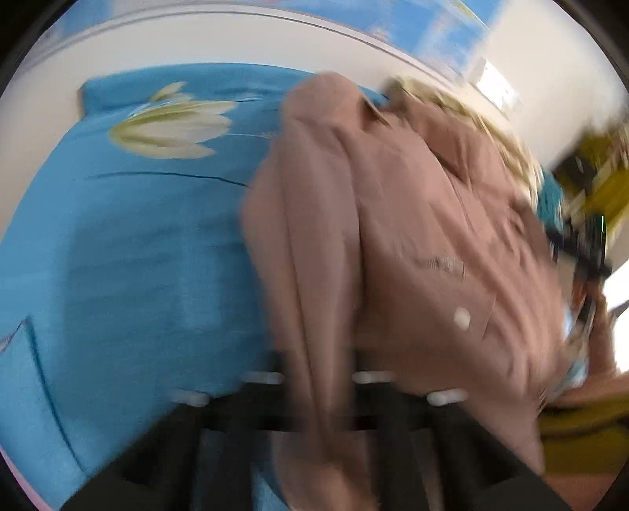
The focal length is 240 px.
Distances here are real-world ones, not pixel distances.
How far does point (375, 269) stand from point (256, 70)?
0.38 meters

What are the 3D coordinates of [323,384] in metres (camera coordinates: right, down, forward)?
(0.004, 0.051, 0.100)

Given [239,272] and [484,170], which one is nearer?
[239,272]

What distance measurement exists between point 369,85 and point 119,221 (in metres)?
0.47

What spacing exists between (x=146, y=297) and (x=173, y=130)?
8.27 inches

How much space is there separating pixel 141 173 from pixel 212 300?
150 mm

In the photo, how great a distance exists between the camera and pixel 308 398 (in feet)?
0.32

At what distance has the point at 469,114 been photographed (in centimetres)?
30.5

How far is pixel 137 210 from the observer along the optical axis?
153mm

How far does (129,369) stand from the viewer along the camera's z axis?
0.10m

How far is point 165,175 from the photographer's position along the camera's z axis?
17.9 cm

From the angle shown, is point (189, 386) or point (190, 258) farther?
point (190, 258)

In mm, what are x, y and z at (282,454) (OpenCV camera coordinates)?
(-17, 95, 98)

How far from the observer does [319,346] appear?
0.11 metres

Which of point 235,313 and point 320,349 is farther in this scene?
point 235,313

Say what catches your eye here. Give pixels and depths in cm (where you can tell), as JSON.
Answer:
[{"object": "pink zip jacket", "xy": [413, 219]}, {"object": "blue flowered bed sheet", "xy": [137, 256], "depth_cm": 13.7}]

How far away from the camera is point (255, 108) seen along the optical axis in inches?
11.32

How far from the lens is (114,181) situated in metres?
0.16
